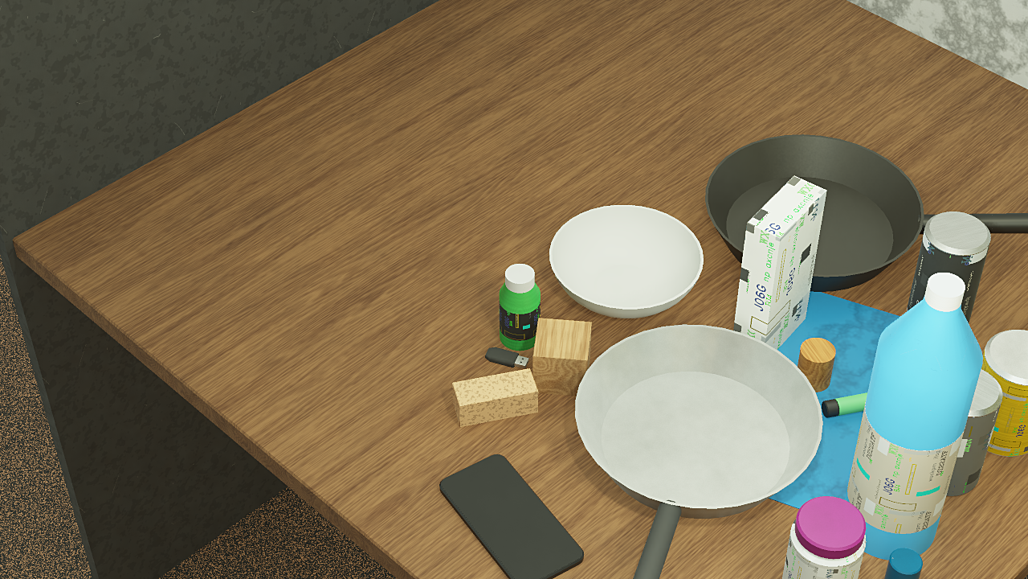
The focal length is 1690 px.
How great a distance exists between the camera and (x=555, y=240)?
1818 mm

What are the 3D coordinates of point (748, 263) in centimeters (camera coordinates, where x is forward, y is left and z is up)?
(167.0, -23.2, 2.6)

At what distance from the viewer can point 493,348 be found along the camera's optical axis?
5.763 feet

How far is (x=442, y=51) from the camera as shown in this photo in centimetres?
214.9

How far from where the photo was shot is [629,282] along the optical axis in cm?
183.4

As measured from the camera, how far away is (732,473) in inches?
64.53

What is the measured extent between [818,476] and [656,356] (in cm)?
20.7

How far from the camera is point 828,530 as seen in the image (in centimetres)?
142.2

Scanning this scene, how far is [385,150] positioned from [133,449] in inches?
22.09

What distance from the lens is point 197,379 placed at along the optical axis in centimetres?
173.7

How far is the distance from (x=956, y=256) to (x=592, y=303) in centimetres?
37.1

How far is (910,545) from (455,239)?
0.619m

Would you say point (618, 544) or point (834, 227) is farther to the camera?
point (834, 227)

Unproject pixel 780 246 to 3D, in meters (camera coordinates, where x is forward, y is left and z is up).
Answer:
(1.633, -0.257, 0.042)

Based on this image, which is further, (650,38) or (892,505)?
(650,38)

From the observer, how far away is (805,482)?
1.636 metres

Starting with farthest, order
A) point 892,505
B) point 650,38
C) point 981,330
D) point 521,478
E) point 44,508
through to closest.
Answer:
point 44,508 > point 650,38 > point 981,330 > point 521,478 > point 892,505
